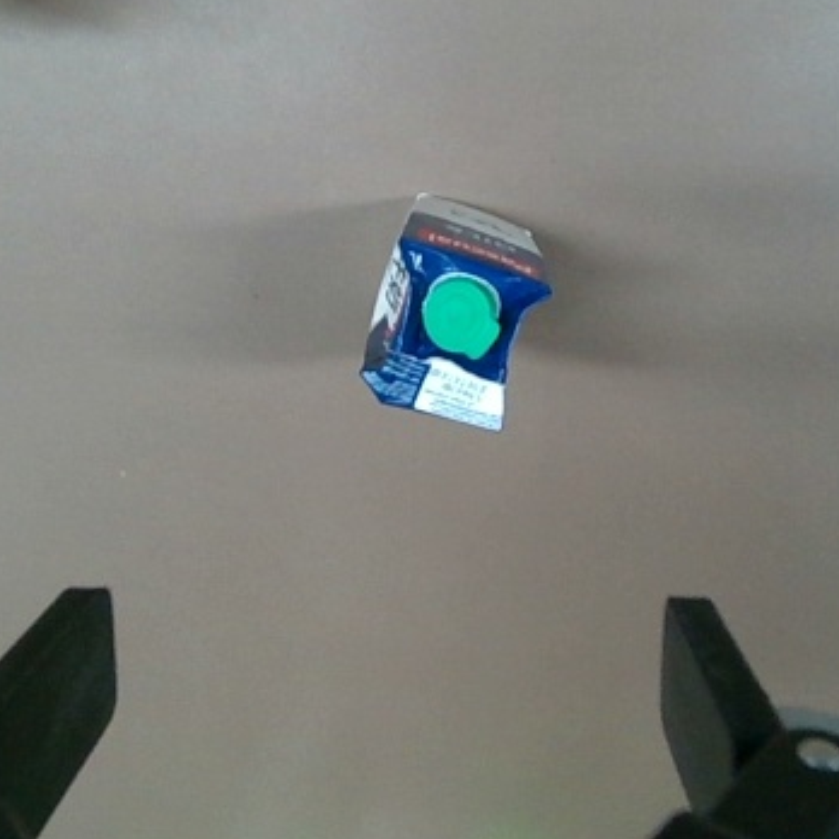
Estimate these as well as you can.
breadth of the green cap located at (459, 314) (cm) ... 3.2
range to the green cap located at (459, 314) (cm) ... 40.2
